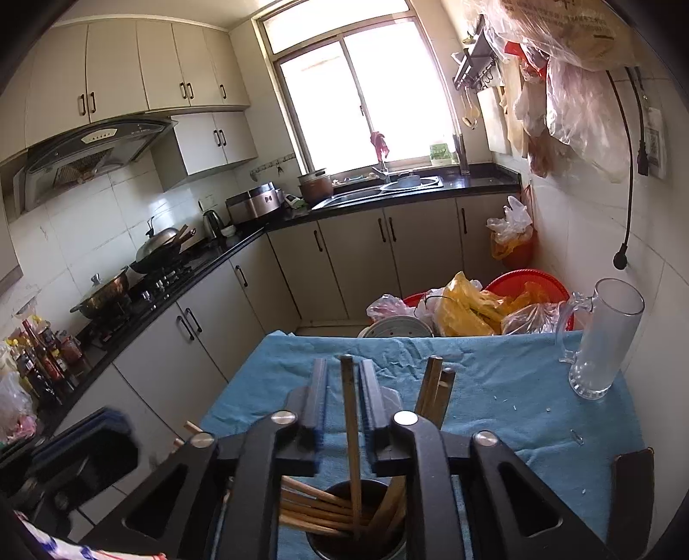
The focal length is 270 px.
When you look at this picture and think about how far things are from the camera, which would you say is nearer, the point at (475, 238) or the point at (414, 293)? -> point at (475, 238)
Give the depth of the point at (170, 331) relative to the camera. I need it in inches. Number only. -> 36.4
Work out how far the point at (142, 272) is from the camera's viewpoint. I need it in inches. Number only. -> 42.7
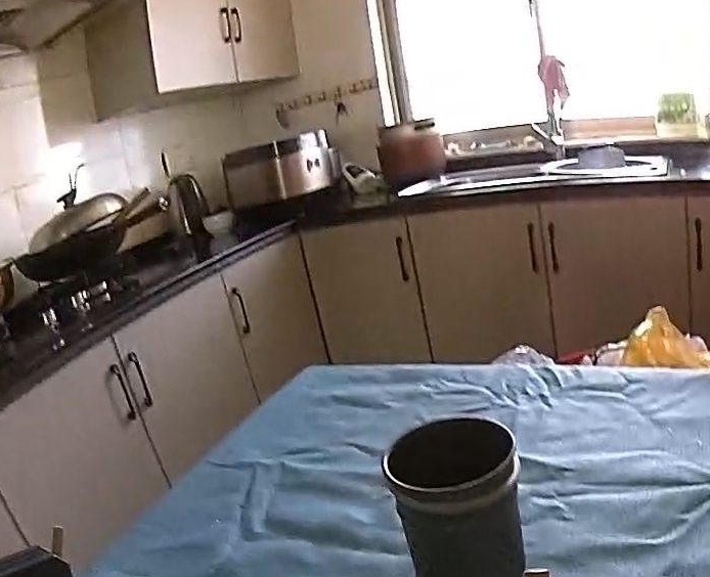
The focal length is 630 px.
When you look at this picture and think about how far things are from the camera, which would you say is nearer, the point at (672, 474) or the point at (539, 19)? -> point at (672, 474)
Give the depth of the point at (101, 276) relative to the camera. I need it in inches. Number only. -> 61.0
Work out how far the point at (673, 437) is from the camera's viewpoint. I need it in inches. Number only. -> 19.0
